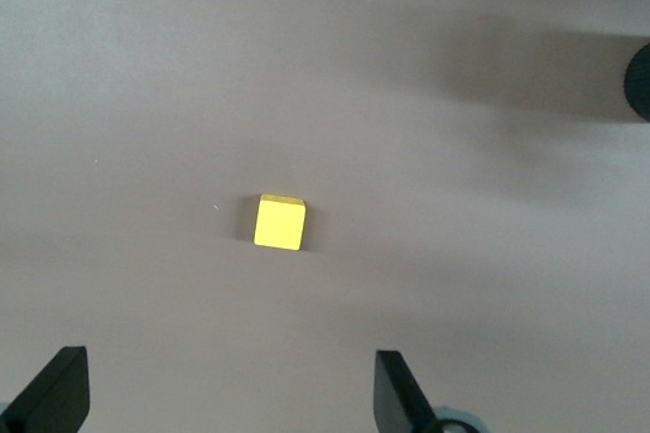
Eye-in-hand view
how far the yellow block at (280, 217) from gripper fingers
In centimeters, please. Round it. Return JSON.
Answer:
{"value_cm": 36}
